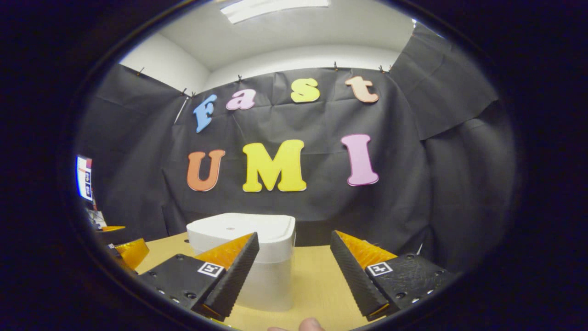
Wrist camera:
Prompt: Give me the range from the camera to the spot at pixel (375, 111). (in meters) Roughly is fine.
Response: 0.69 m

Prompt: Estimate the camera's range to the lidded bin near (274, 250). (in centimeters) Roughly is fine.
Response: 19 cm

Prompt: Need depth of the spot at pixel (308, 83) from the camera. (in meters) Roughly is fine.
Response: 0.83 m

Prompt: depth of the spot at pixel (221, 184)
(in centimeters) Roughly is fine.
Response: 78 cm

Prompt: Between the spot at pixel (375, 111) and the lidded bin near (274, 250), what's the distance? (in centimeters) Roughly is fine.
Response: 87 cm

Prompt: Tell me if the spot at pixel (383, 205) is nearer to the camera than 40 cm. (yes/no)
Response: no

